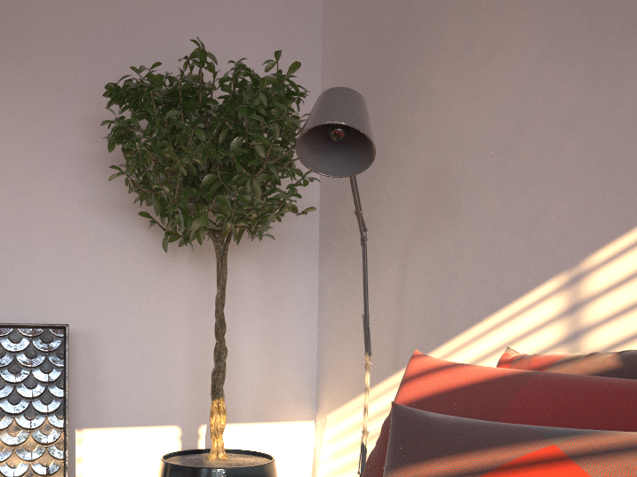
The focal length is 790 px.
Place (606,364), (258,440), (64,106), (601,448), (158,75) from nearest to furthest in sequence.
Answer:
(601,448), (606,364), (158,75), (64,106), (258,440)

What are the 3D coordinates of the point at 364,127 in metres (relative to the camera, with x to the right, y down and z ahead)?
(0.11, -0.26, 1.89)

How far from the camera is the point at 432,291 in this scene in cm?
260

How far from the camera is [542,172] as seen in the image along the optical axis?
7.12 ft

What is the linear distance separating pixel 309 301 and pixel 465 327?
1055 millimetres

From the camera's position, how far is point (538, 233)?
7.09ft

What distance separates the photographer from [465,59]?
253cm

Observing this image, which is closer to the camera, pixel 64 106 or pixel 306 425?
pixel 64 106

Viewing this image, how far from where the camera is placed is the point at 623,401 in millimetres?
1274

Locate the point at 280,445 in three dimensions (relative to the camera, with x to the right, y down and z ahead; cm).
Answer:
(-16, 87, 324)

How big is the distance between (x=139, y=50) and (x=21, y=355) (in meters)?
1.29

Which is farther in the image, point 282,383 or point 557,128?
point 282,383

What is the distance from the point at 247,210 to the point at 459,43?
0.87m

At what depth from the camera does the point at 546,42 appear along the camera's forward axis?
2196 millimetres

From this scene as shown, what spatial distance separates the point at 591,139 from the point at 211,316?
169cm

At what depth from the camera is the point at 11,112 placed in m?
2.91

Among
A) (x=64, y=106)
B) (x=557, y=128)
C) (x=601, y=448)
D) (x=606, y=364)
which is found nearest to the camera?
(x=601, y=448)

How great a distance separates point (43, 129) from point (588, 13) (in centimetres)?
193

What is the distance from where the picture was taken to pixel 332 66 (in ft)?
11.1

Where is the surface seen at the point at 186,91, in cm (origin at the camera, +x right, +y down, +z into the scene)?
(-47, -52, 281)

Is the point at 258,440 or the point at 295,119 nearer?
the point at 295,119

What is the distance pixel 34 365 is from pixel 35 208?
0.61 m

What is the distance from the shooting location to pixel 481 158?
242 cm
